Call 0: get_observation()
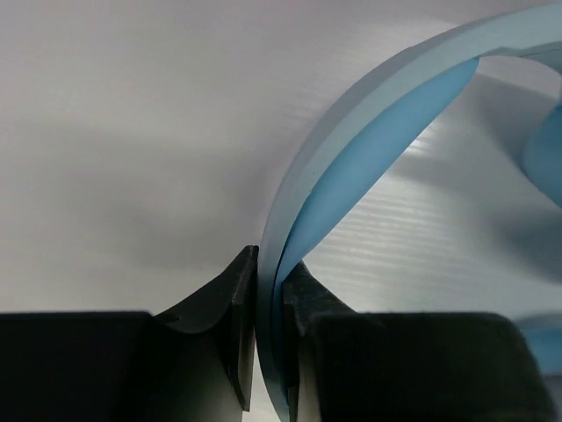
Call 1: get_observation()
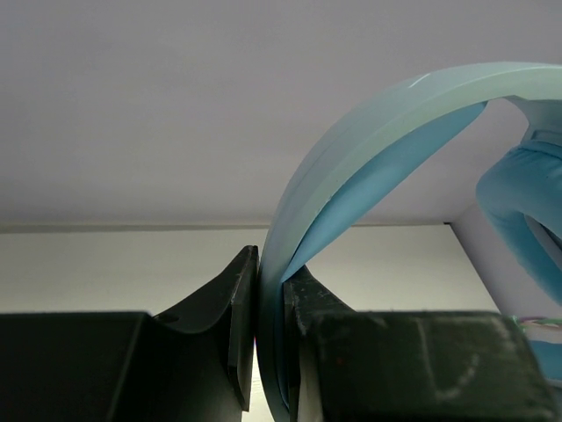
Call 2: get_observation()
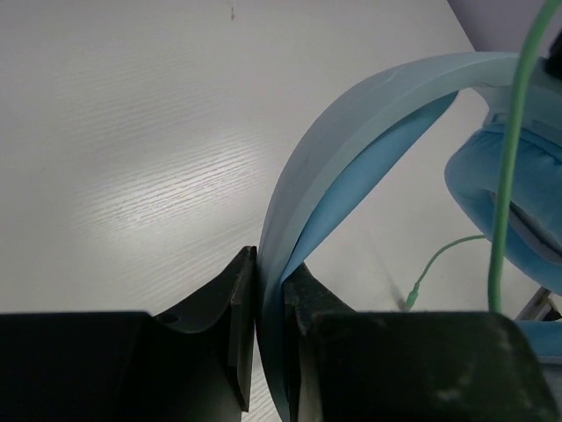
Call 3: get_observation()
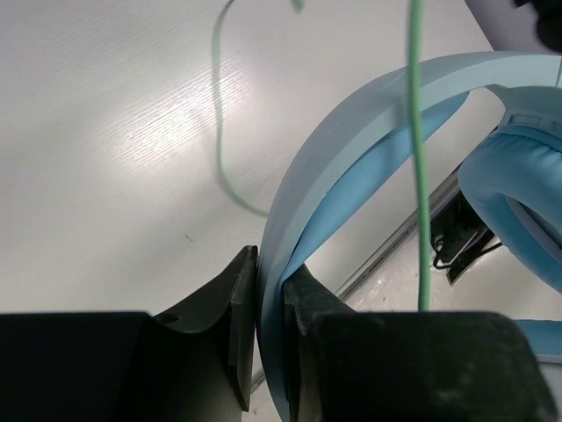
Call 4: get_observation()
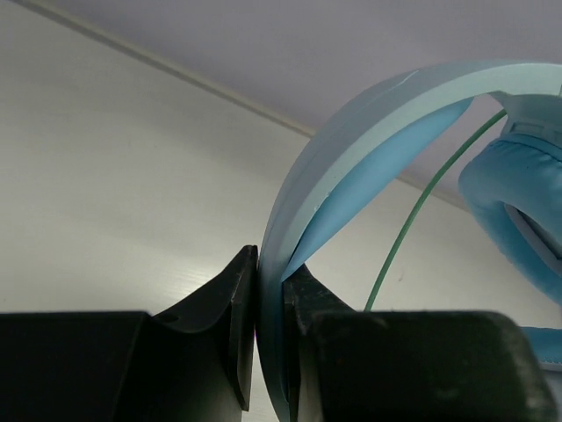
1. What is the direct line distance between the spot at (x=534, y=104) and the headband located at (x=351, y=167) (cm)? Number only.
8.3
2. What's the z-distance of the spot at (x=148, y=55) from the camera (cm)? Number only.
48.4
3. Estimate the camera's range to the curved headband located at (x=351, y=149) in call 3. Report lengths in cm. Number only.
10.3
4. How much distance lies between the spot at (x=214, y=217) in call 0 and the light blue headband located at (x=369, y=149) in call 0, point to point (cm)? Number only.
9.3
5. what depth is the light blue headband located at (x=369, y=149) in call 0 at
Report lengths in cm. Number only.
9.2
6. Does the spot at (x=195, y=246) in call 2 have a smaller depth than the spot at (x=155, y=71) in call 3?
yes
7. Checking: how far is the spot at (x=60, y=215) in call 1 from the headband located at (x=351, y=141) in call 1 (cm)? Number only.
69.8
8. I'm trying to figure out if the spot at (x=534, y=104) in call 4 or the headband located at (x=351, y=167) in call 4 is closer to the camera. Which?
headband located at (x=351, y=167) in call 4
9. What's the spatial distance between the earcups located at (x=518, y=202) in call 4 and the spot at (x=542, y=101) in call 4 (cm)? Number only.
4.5
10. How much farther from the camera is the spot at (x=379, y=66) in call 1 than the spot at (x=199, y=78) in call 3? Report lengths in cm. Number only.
7.9
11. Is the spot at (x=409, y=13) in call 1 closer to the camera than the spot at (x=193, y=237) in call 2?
no
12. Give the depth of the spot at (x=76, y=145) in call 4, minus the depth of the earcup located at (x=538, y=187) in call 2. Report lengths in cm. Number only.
26.2
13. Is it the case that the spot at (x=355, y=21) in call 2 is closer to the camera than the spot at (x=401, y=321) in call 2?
no
